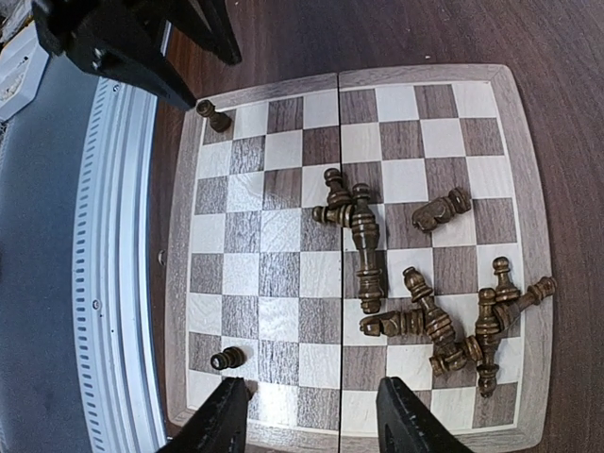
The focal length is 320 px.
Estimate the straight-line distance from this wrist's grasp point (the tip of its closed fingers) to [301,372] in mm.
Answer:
114

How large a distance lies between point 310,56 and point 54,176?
383mm

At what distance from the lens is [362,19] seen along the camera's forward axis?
273 mm

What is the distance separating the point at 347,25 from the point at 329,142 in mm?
151

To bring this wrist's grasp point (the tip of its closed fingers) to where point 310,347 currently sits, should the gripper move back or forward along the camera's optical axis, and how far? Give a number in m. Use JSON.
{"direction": "forward", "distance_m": 0.107}

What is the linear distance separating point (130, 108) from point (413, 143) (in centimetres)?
32.5

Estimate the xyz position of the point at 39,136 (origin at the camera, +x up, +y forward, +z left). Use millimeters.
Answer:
(149, 400, 456)

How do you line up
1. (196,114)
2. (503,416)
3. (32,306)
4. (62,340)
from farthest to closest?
(32,306) > (62,340) > (196,114) > (503,416)

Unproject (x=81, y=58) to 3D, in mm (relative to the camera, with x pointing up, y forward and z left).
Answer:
(91, 131, 125)

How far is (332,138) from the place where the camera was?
0.226 m

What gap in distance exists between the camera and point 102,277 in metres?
0.287

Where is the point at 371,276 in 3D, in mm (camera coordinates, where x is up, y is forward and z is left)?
(-31, 186, -38)

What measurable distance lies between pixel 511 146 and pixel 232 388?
8.76 inches

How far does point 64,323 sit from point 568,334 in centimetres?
50.1

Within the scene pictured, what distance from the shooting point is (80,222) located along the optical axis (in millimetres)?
316

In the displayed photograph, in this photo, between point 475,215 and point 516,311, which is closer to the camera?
point 516,311

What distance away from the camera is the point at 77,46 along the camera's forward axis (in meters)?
0.118

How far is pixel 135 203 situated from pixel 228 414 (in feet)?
0.930

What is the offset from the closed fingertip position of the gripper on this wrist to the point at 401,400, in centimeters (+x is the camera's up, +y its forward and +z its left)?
(0.7, -1.8, -2.4)

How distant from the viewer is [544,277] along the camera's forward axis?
0.531 feet

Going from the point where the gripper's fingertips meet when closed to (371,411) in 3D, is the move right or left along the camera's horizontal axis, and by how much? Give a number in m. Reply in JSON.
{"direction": "right", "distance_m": 0.040}

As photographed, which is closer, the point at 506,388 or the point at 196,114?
the point at 506,388

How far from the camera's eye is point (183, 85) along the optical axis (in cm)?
15.1

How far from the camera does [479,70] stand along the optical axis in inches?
8.15

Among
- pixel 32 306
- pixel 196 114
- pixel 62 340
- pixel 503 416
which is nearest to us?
pixel 503 416

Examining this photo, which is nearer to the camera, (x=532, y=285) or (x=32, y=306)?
(x=532, y=285)

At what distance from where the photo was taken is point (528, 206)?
0.180 metres
